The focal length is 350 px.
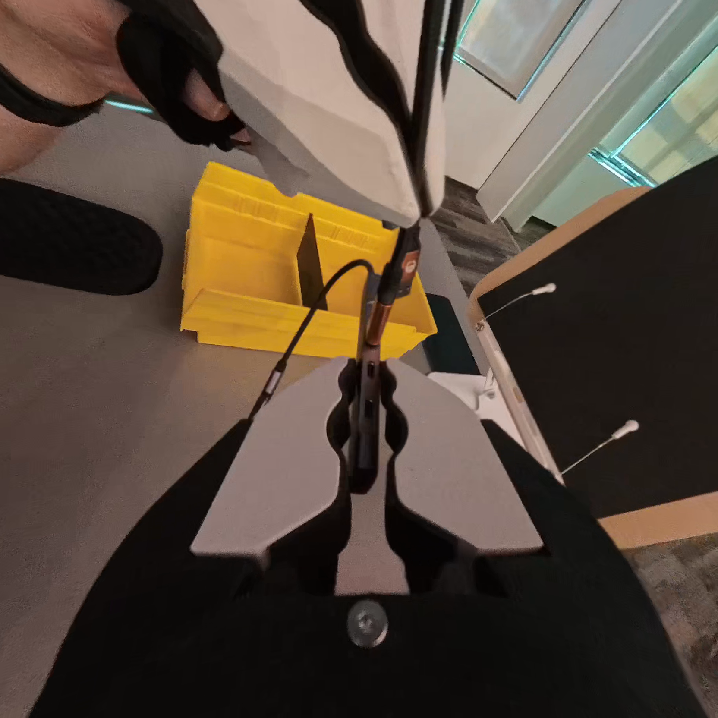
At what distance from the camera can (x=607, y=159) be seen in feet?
11.711

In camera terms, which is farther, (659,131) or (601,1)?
(659,131)

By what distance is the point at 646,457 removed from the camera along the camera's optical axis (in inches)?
11.88

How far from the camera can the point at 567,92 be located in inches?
109.27

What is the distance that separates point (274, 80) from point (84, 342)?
37.7cm

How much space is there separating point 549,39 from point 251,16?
12.118 ft

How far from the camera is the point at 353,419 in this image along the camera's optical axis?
11.5 centimetres

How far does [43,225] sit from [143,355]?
17.5cm

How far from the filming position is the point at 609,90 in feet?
8.958

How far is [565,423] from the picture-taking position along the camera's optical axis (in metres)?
0.351

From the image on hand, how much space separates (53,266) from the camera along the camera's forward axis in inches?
14.73

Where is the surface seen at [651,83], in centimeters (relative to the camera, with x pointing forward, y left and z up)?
(260.6, -215.1, 199.5)

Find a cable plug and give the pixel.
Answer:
(395,280)

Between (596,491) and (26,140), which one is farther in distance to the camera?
(596,491)

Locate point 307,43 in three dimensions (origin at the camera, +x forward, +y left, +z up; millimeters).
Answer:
(85, 11, 71)

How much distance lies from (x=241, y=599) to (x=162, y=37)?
0.413 feet

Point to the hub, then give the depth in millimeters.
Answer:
(365, 419), 112 millimeters

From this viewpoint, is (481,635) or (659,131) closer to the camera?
(481,635)

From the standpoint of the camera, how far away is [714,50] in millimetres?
2940
